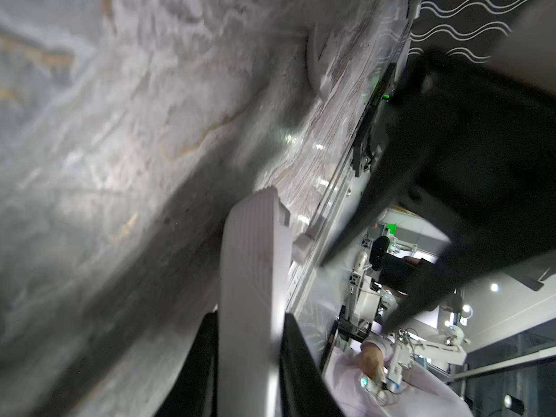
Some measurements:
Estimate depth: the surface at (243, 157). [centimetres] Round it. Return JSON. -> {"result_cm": 11}
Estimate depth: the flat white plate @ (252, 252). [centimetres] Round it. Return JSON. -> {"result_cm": 8}
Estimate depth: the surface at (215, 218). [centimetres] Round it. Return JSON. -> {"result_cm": 10}
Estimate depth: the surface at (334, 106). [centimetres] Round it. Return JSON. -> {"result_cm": 19}
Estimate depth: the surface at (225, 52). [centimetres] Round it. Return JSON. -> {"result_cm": 8}
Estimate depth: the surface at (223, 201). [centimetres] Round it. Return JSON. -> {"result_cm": 10}
